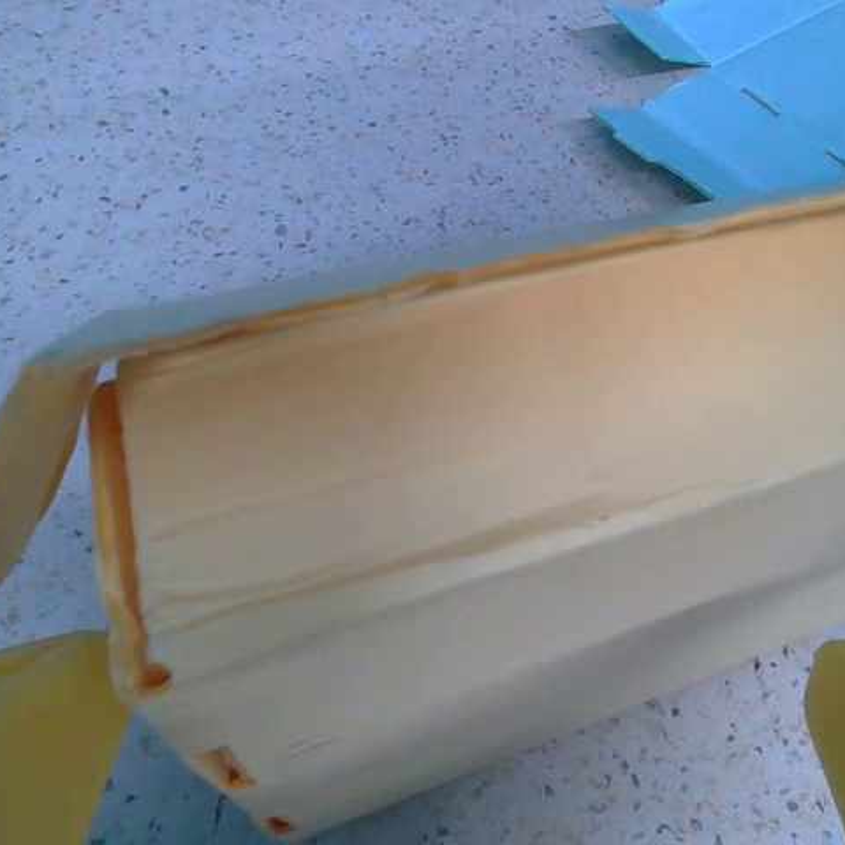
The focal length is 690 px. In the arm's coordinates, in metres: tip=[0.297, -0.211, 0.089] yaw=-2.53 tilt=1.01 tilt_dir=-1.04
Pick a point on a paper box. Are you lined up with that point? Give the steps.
Paper box: at (529, 511)
Where the gripper would land if lowered straight down: (466, 673)
Gap right in the picture ≈ 0.003 m
Gap up in the picture ≈ 0.011 m
Picture right, in the arm's axes = (cos(yaw), sin(yaw)) = (cos(-2.53), sin(-2.53)) = (-0.819, -0.574)
Picture up, in the arm's axes = (-sin(yaw), cos(yaw)) = (0.574, -0.819)
Move = gap right · picture right + gap up · picture up = 0.003 · (-0.819, -0.574) + 0.011 · (0.574, -0.819) = (0.004, -0.011) m
Target = tip + move = (0.297, -0.211) + (0.004, -0.011) = (0.301, -0.222) m
Length of the move = √(0.004² + (-0.011)²) = 0.012 m
Lined up (within 0.02 m)? 0.012 < 0.02, so yes
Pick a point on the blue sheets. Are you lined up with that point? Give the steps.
Blue sheets: at (810, 80)
Where the gripper would land if lowered straight down: (466, 673)
Gap right in the picture ≈ 0.160 m
Gap up in the picture ≈ 0.264 m
Picture right, in the arm's axes = (cos(yaw), sin(yaw)) = (cos(-2.53), sin(-2.53)) = (-0.819, -0.574)
Picture up, in the arm's axes = (-sin(yaw), cos(yaw)) = (0.574, -0.819)
Move = gap right · picture right + gap up · picture up = 0.160 · (-0.819, -0.574) + 0.264 · (0.574, -0.819) = (0.020, -0.308) m
Target = tip + move = (0.297, -0.211) + (0.020, -0.308) = (0.317, -0.519) m
Length of the move = √(0.020² + (-0.308)²) = 0.309 m
Lined up (within 0.02 m)? 0.309 ≥ 0.02, so no
